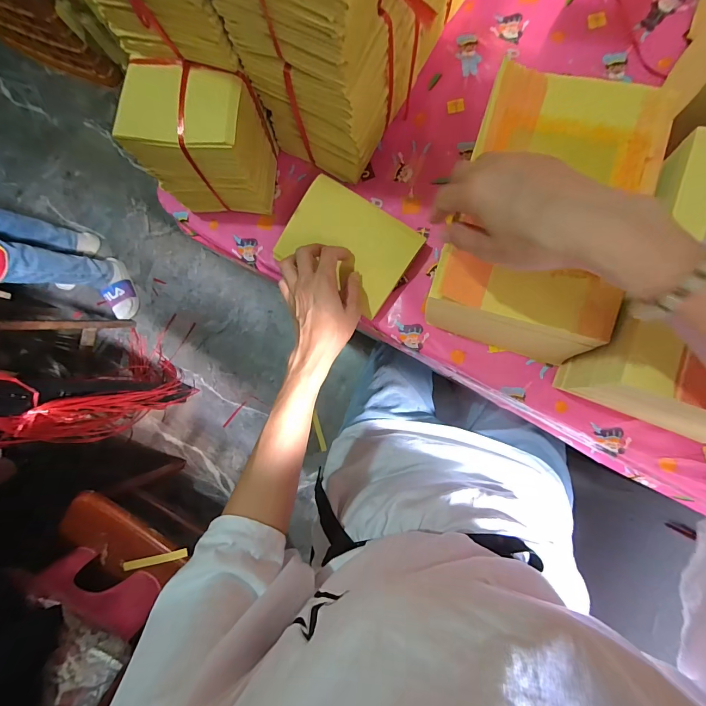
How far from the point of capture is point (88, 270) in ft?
3.846

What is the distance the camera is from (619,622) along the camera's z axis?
1.441 ft

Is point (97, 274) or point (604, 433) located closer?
point (604, 433)

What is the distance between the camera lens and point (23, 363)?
1.346 m

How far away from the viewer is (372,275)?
1.413 feet

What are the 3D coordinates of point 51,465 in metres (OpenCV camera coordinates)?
(-0.983, 0.366, 1.153)

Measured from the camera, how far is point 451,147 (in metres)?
0.452

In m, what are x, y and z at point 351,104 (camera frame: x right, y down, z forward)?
(-0.001, -0.232, 0.330)

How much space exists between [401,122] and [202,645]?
0.576 metres

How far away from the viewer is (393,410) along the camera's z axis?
0.607m

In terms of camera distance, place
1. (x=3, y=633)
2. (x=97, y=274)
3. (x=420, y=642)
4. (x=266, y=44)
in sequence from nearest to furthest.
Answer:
1. (x=420, y=642)
2. (x=266, y=44)
3. (x=3, y=633)
4. (x=97, y=274)

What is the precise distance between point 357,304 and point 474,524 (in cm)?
29.1

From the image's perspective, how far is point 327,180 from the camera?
0.439 metres

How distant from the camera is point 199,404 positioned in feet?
4.070

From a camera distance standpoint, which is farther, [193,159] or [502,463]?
[502,463]

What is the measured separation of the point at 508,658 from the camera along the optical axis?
18.7cm

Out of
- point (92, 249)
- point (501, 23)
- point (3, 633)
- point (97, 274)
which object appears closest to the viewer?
point (501, 23)

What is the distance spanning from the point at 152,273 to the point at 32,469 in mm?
727

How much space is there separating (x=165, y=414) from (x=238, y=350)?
0.344 metres

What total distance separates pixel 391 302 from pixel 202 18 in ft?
1.038

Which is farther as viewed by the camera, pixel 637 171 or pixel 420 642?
pixel 637 171

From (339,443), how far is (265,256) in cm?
32.8

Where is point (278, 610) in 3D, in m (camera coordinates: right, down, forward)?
(-0.060, 0.207, 0.285)
